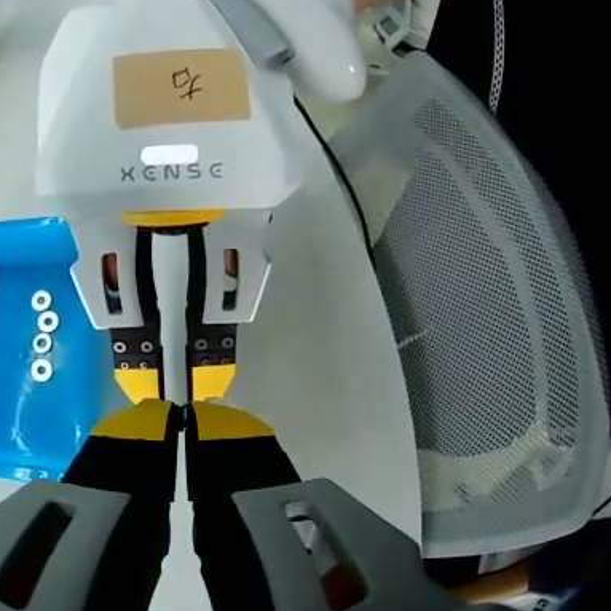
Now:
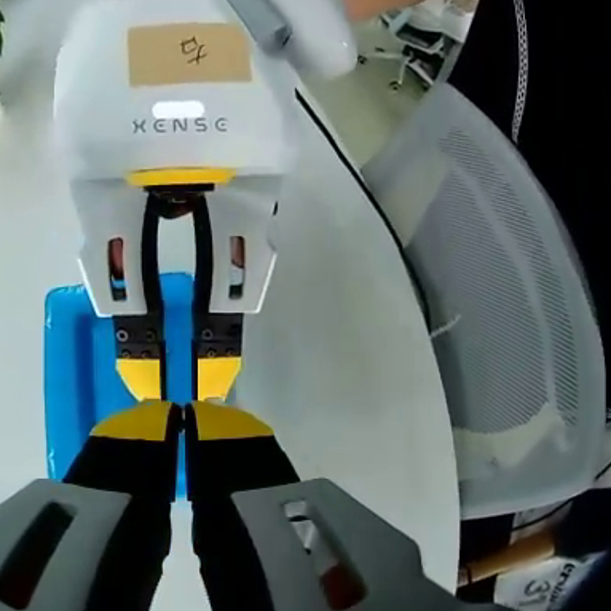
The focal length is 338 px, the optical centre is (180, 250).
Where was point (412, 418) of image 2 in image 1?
[365, 442]
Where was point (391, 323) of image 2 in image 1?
[346, 321]
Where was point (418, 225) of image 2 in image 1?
[389, 216]
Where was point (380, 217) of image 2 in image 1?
[343, 202]
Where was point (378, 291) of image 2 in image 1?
[333, 281]
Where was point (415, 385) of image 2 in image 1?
[372, 400]
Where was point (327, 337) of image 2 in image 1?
[261, 328]
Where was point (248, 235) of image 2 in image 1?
moved
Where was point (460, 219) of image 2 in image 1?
[438, 208]
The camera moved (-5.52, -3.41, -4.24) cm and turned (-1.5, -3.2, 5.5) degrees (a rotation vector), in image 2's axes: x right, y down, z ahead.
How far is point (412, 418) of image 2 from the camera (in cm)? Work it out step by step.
Match in image 1: (365, 442)
Lens distortion: too large to triangulate
Estimated depth: about 22.6 cm
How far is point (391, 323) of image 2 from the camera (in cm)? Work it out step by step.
Match in image 1: (346, 321)
Lens distortion: too large to triangulate
Estimated depth: about 27.5 cm
